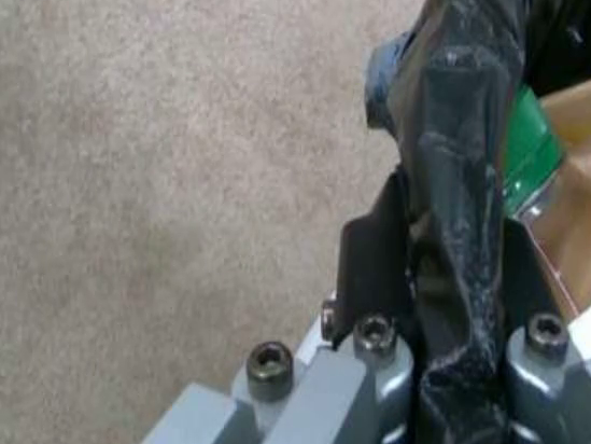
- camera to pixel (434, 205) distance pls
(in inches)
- Approximately 3.6 in.
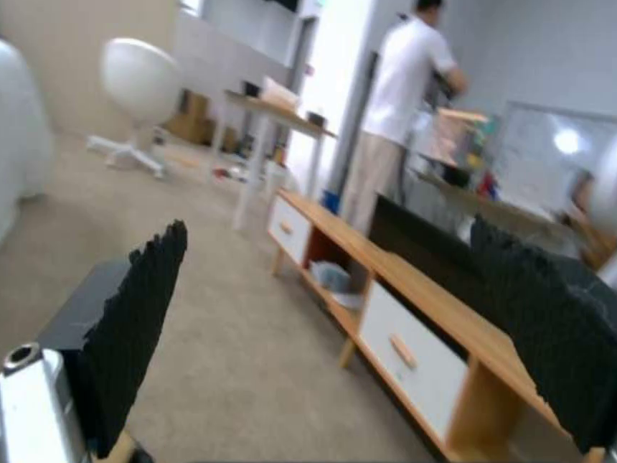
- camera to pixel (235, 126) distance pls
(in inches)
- Approximately 224.5 in.
